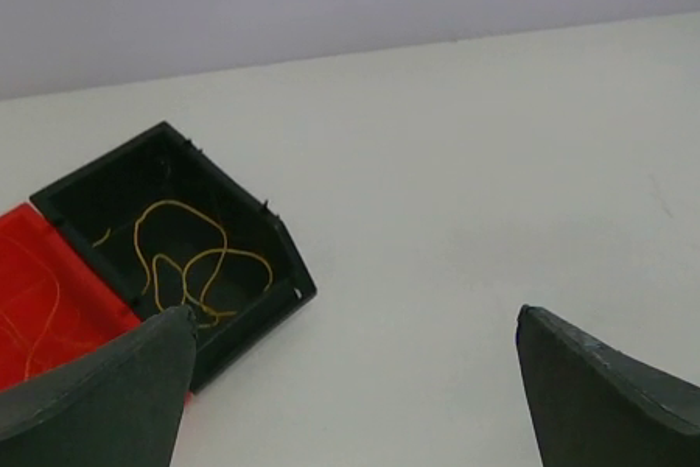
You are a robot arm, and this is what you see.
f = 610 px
If this photo were rotated 180 degrees, would the red tray at column 3, row 305 end up right of centre?
A. yes
B. no
-> A
Does dragging the black tray at column 97, row 204 rightward take it away from the middle of the image?
A. yes
B. no
-> B
In an upside-down mirrored copy of this picture, flipped only top to bottom, which half holds the red tray at column 3, row 305: left or right?
A. left
B. right
-> A
